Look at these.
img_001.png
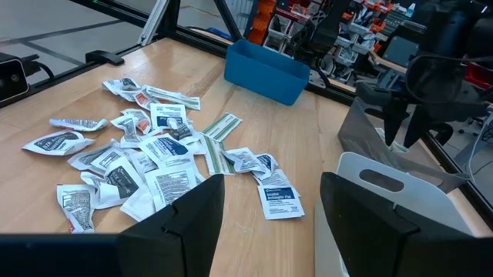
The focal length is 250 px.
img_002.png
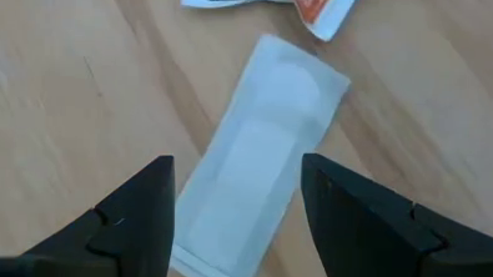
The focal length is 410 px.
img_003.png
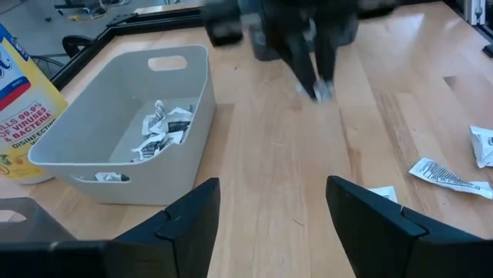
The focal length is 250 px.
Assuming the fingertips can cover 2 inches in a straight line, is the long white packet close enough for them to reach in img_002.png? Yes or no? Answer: Yes
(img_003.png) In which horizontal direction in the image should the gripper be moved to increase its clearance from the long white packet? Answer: Left
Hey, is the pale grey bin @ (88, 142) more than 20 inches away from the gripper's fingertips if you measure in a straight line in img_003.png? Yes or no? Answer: No
